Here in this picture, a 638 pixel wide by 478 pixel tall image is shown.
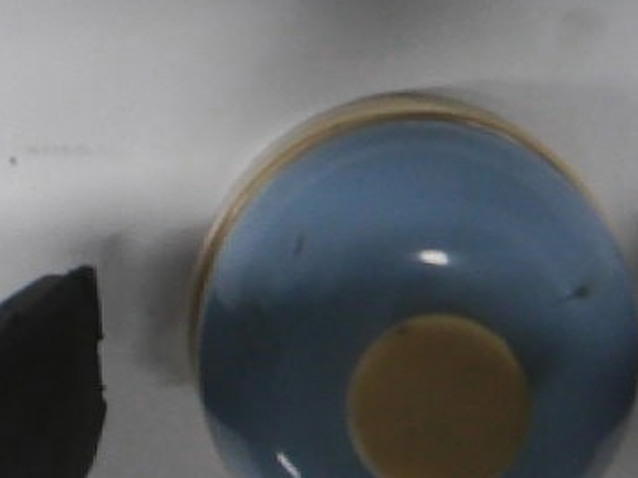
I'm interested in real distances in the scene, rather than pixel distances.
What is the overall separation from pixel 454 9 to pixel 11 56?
70 millimetres

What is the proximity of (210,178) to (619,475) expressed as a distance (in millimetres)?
84

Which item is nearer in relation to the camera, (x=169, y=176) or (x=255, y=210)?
(x=255, y=210)

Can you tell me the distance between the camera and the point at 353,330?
104 mm

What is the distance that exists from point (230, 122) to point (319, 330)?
0.048 metres

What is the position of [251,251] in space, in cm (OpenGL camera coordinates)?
(-0.8, -0.1, -11.1)

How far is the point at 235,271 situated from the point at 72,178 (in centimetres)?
4.4

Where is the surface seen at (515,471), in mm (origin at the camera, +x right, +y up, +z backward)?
(23, -27, -107)

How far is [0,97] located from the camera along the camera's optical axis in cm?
14.1

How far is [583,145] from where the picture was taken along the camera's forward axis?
0.467ft

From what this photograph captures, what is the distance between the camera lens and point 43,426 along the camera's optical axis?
0.352 ft

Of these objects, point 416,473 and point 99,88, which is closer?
point 416,473

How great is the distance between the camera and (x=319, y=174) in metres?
0.111

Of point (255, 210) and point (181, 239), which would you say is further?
point (181, 239)

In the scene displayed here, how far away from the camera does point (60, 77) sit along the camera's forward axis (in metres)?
0.140

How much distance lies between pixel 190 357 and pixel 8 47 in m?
0.056

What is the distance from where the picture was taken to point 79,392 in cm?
11.7

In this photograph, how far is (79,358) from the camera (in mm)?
117

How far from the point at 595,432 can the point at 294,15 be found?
0.249ft

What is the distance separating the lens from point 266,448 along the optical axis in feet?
0.361

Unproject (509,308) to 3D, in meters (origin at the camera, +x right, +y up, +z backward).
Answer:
(0.022, -0.008, -0.104)
